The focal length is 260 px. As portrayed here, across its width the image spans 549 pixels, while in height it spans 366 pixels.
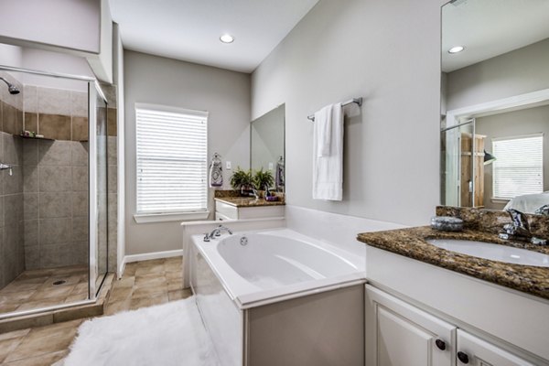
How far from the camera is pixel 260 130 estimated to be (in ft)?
11.8

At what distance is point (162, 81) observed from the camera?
11.0ft

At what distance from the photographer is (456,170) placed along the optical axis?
135cm

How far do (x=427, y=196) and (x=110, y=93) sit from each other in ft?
9.58

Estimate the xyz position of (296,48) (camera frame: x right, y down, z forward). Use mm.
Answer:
(217, -1355, 2676)

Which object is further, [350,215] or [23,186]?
[23,186]

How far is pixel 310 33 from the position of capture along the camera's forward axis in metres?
2.43

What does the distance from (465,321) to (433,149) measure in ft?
2.92

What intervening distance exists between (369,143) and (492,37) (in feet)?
2.64

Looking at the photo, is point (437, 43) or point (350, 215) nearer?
point (437, 43)

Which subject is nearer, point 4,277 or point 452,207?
point 452,207

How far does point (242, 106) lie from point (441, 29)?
2.81 metres

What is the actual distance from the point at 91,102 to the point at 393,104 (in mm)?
2253

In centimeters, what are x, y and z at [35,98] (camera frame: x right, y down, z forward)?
(-241, -85, 266)

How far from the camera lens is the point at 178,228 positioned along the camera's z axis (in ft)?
11.4

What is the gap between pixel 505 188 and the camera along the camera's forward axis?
1198mm

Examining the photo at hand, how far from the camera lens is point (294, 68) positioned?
8.93 ft

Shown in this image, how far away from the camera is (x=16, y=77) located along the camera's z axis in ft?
8.26

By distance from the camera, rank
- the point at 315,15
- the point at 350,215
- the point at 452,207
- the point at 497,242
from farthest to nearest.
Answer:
the point at 315,15
the point at 350,215
the point at 452,207
the point at 497,242

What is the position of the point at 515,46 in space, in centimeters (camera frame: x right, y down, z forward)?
(104, -59, 114)

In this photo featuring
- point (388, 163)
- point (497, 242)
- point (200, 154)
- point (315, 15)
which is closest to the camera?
point (497, 242)

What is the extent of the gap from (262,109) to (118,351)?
286 centimetres

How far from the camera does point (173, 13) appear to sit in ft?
8.08
